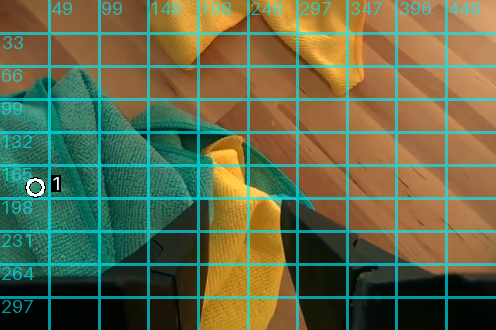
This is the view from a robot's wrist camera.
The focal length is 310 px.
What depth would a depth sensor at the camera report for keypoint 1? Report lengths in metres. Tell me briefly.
Roughly 0.152 m.
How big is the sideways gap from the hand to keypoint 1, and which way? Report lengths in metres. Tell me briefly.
0.103 m left.
